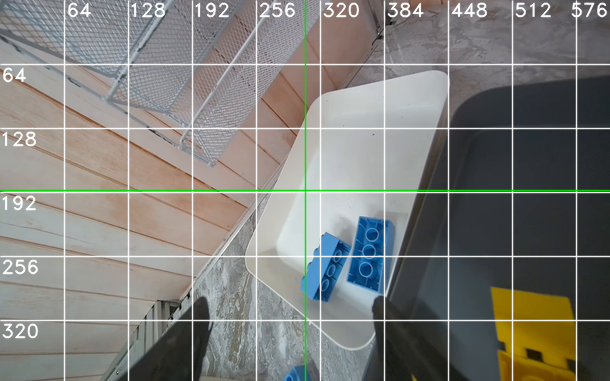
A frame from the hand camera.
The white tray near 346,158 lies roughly 239 mm from the fingertips.
